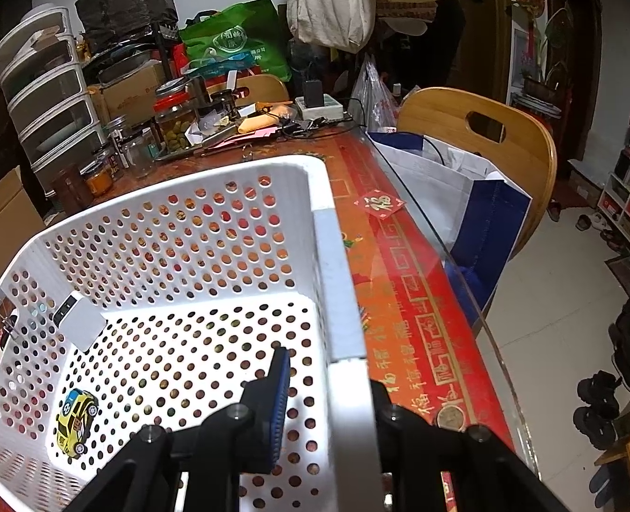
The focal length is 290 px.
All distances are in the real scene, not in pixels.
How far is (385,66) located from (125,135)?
76.9 centimetres

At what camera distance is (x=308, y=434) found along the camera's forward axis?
0.534 feet

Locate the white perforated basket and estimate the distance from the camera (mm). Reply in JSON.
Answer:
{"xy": [339, 288], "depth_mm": 99}

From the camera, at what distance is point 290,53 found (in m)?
0.955

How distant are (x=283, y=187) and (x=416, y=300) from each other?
150mm

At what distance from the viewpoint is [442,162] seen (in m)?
0.570

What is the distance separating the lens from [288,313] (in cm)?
23.2

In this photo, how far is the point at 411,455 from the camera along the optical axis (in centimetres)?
6.2

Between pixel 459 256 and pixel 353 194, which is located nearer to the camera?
pixel 353 194

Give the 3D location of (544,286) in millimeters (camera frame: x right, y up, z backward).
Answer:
(1172, -123, -1113)

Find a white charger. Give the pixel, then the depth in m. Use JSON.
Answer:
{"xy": [79, 320], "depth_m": 0.209}

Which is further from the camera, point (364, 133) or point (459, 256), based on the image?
point (364, 133)

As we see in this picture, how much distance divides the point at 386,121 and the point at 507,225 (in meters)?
0.493

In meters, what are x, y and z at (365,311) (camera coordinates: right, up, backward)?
(0.043, -0.047, -0.240)

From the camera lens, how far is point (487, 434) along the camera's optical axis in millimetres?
65

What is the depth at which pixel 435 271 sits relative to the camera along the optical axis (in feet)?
0.871

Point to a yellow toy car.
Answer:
(76, 421)

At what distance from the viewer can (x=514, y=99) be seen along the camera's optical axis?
4.858 feet

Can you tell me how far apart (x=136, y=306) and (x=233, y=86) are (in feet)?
3.209

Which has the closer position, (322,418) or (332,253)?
(332,253)
